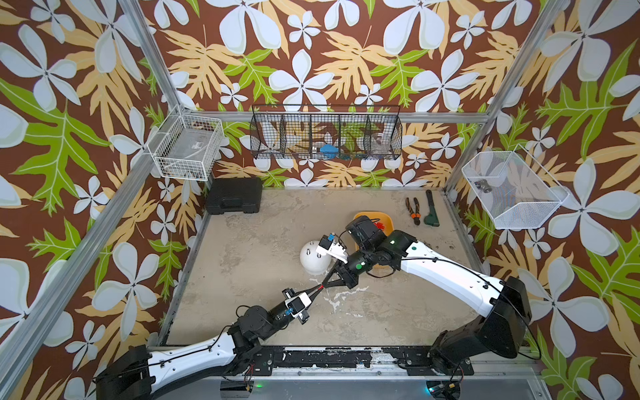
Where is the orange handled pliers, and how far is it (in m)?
(416, 216), 1.110 m
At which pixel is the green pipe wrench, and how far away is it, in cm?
(432, 219), 110.2 cm
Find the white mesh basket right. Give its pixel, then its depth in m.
(495, 176), 0.916 m
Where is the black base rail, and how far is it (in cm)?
(414, 361), 74.0 cm
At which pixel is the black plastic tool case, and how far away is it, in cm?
(237, 195), 120.6 cm
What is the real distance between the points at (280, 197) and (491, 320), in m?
0.96
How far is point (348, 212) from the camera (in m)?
1.14
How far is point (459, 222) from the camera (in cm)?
115.9
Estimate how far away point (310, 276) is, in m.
0.93
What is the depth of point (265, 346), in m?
0.79
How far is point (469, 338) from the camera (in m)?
0.53
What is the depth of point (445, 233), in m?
1.07
